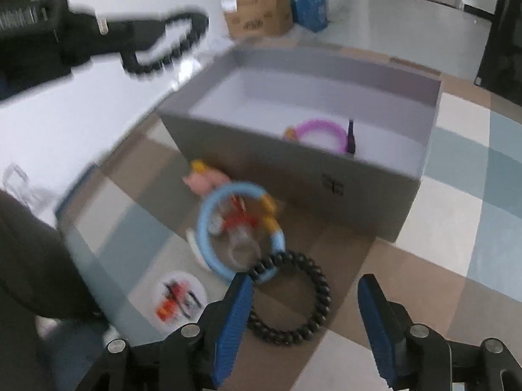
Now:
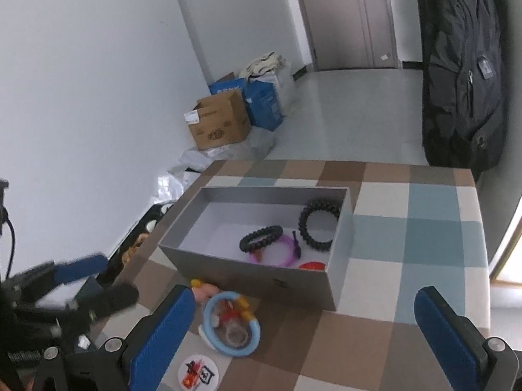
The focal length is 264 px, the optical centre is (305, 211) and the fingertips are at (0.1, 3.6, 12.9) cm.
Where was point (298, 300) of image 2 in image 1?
[345, 214]
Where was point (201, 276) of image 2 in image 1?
[209, 157]
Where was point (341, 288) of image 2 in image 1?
[408, 211]
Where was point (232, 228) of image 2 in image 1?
[264, 107]
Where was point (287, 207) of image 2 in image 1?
[347, 88]
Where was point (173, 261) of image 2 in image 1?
[175, 138]
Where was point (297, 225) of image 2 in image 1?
[357, 114]
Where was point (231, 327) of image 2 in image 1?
[237, 238]
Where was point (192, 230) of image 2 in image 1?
[211, 96]
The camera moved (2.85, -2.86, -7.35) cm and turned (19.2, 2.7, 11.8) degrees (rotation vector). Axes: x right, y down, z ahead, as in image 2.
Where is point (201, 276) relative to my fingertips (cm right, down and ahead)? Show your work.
In image 1: (209, 157)
Lens distortion: small
Without the rotation = (209, 157) rotated by (-19.2, -2.7, -11.8) degrees = (195, 268)
Parallax in y = 268 - 276 = -8 px, too small to triangulate
Depth ≈ 24.9 cm
Right of the camera ≈ -10.7 cm
Down from the camera ≈ 6.6 cm
From the fingertips = (right, down, depth) - fingertips = (-10.7, 6.6, 24.9) - (0.1, 3.6, 12.9) = (-10.8, 3.0, 12.0) cm
Would the fingertips close on that exact spot? no
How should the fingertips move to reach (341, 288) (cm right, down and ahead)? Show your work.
In image 1: (408, 211)
Lens distortion: small
Without the rotation = (408, 211) rotated by (-19.2, -2.7, -11.8) degrees = (405, 280)
Parallax in x = 405 - 341 = 64 px
Pixels from centre = 405 - 305 = 100 px
Depth = (focal length × move right - pixels from centre × move ahead) / parallax = (264 × 2.85 - 100 × (-7.35)) / 64 = (752.4 - (-735)) / 64 = 1487.4 / 64 = 23.2 cm
Right of the camera ≈ 3.2 cm
Down from the camera ≈ 7.0 cm
From the fingertips = (right, down, depth) - fingertips = (3.2, 7.0, 23.2) - (0.1, 3.6, 12.9) = (3.1, 3.4, 10.3) cm
Would the fingertips close on that exact spot? no
